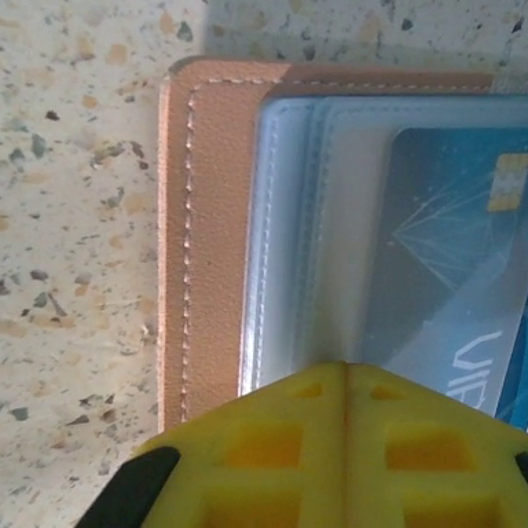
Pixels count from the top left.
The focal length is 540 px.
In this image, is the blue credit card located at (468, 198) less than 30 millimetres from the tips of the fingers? No.
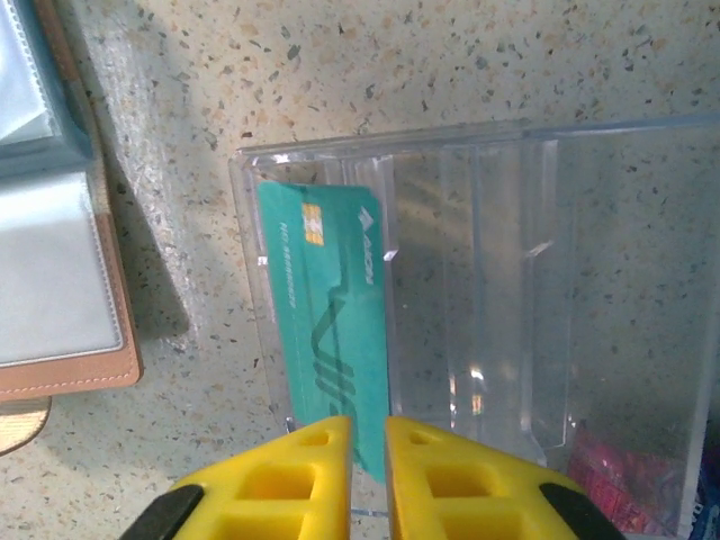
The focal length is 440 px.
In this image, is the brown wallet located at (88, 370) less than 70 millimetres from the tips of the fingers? No.
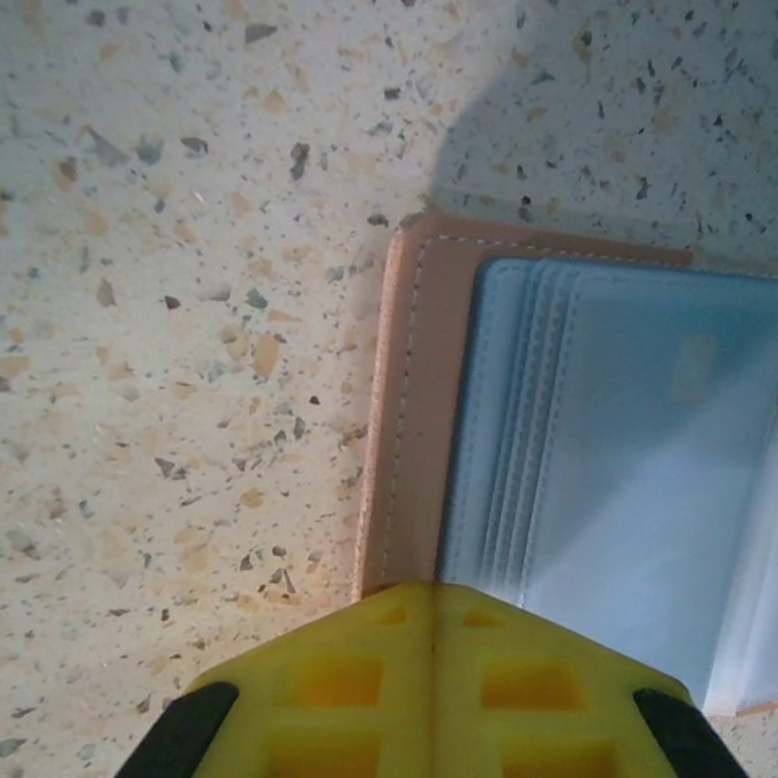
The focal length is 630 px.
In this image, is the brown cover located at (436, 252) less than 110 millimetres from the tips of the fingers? Yes.
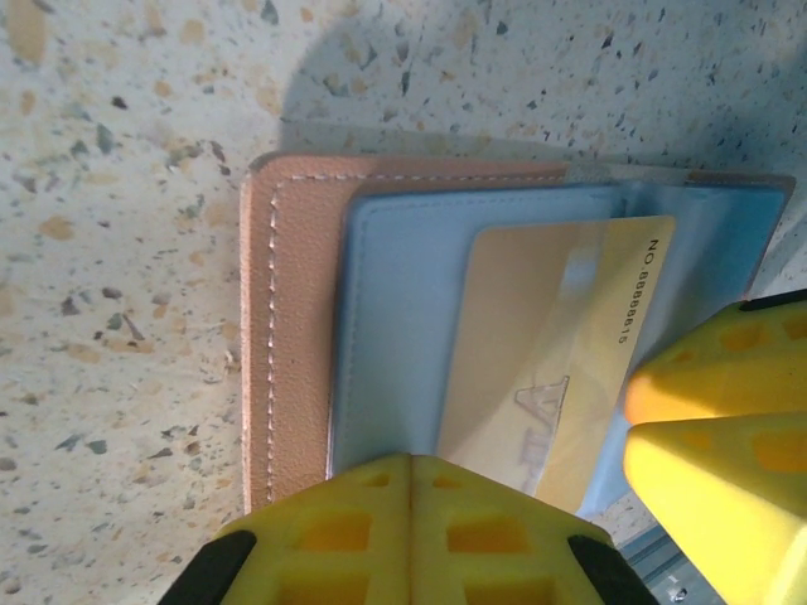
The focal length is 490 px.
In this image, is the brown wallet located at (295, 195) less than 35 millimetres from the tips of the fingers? No.
